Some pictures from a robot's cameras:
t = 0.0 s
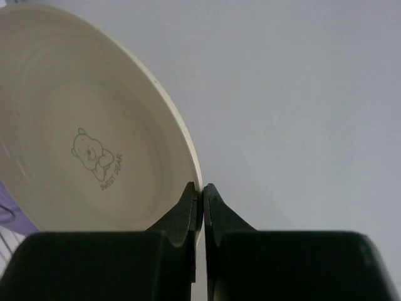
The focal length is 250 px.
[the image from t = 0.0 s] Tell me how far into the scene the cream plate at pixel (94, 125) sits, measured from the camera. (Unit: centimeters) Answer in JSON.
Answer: {"result_cm": 16.6}
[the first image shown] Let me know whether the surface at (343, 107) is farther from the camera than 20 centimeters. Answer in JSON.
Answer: {"result": true}
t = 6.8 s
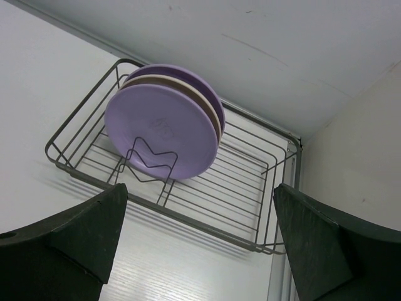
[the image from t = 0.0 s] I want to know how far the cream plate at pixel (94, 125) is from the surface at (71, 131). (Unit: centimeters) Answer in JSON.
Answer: {"result_cm": 2.2}
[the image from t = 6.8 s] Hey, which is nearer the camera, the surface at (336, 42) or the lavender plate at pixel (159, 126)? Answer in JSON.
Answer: {"result": "lavender plate at pixel (159, 126)"}
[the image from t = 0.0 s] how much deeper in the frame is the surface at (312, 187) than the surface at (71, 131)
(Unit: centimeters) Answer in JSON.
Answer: {"result_cm": 36.8}
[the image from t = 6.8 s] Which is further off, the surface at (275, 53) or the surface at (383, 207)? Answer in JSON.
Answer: {"result": "surface at (275, 53)"}
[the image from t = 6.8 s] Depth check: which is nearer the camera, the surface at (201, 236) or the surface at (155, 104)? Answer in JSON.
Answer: {"result": "surface at (155, 104)"}
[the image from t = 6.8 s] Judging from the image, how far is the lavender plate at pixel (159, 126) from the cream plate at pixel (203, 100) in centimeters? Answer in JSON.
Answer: {"result_cm": 9.0}
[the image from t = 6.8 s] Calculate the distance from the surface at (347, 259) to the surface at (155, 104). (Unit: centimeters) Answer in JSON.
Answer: {"result_cm": 34.1}
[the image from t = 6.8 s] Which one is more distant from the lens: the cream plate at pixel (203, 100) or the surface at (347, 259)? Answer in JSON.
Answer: {"result": "cream plate at pixel (203, 100)"}
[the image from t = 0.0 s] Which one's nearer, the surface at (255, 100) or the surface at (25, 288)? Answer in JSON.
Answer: {"result": "surface at (25, 288)"}
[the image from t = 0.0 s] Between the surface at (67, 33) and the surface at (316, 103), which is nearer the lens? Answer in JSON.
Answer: {"result": "surface at (67, 33)"}
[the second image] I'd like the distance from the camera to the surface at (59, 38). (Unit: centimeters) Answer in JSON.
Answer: {"result_cm": 58.6}
